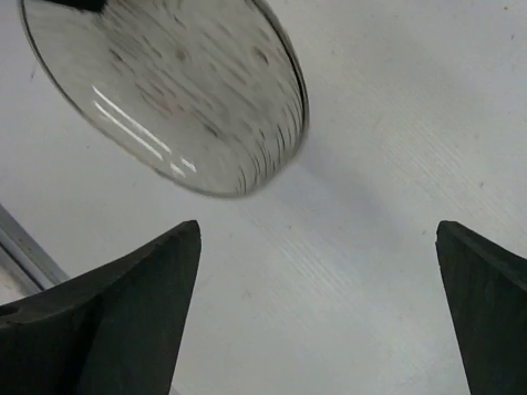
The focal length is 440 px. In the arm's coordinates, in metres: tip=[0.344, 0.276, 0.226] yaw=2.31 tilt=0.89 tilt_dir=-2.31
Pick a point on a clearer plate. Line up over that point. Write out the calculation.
Clearer plate: at (185, 72)
Where the gripper would land: (348, 203)
Gap right in the image ≈ -0.071 m
Gap up in the image ≈ 0.073 m
Image right, in the arm's axes = (cos(yaw), sin(yaw)) = (cos(2.31), sin(2.31)) = (-0.674, 0.739)
Image up, in the arm's axes = (-sin(yaw), cos(yaw)) = (-0.739, -0.674)
Move = gap right * image right + gap up * image up = -0.071 * (-0.674, 0.739) + 0.073 * (-0.739, -0.674) = (-0.006, -0.102) m
Target = tip + move = (0.344, 0.276) + (-0.006, -0.102) = (0.338, 0.174) m
Length of the move = sqrt((-0.006)^2 + (-0.102)^2) = 0.102 m
Already lined up (within 0.02 m)? 0.102 >= 0.02, so no
